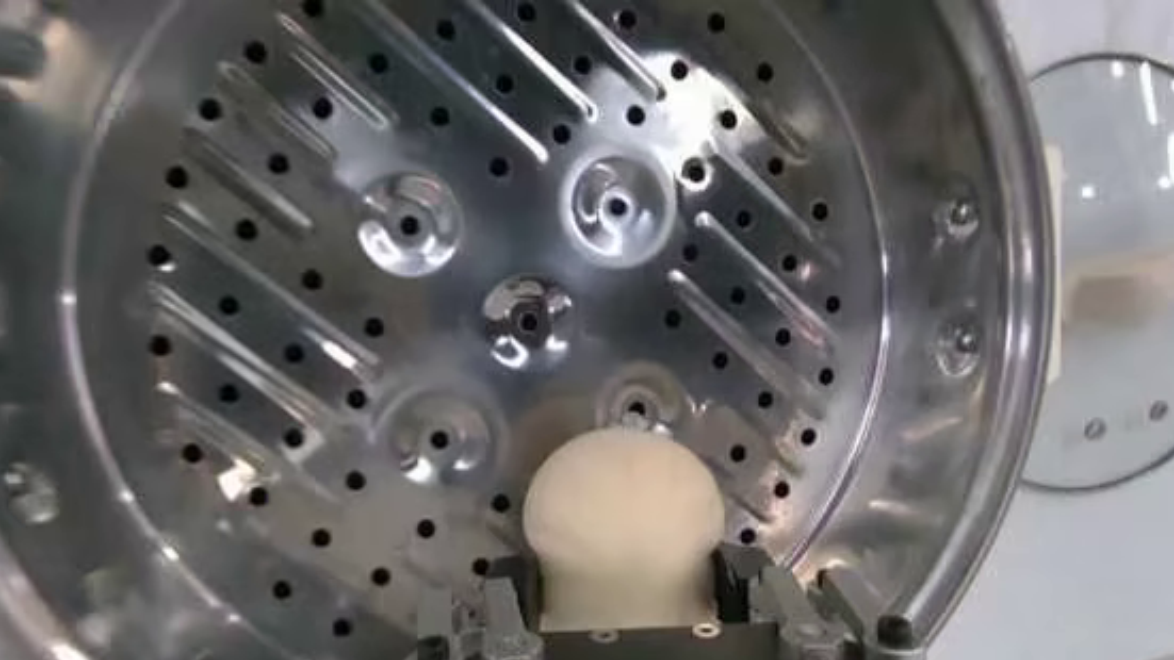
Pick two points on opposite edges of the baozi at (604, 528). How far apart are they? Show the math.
Physical size ≈ 6.6 cm
Opposite edges: (525, 534), (723, 520)
Apparent size = sqrt((723 - 525)^2 + (534 - 520)^2) = 198 px
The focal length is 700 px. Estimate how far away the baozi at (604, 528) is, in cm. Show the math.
Depth = focal length * physical size / apparent size = 700 * 6.6 / 198 = 23.3 cm
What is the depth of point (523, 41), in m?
0.232
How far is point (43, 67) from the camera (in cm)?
17.5
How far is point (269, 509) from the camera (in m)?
0.229
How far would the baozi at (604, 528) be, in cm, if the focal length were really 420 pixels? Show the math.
Depth = focal length * physical size / apparent size = 420 * 6.6 / 198 = 14.0 cm
